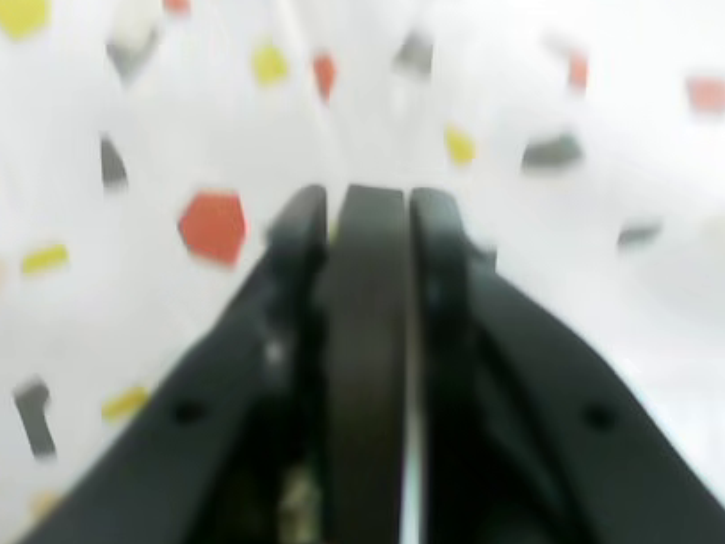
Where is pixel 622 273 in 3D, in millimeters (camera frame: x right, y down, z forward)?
(45, 1, 166)

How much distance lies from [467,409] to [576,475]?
0.052 feet

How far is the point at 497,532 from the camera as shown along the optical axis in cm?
8.7

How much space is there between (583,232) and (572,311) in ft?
0.044

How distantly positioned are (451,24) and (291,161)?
0.035 meters

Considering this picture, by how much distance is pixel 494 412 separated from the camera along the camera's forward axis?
0.088 m

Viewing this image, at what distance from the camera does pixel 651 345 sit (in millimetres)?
167

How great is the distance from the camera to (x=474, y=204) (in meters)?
0.167

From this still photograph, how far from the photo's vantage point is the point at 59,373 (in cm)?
17.9

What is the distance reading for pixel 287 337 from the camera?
96 mm

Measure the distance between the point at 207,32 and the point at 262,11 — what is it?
0.40 inches

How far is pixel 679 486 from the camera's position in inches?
3.00

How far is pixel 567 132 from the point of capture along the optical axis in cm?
16.5

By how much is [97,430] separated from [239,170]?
55mm

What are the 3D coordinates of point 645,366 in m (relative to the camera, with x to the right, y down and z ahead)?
(0.049, 0.017, 0.167)

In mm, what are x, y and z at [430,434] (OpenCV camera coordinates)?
(6, 15, 91)

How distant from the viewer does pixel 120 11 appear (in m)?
0.171

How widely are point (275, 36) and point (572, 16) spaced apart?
0.163 feet
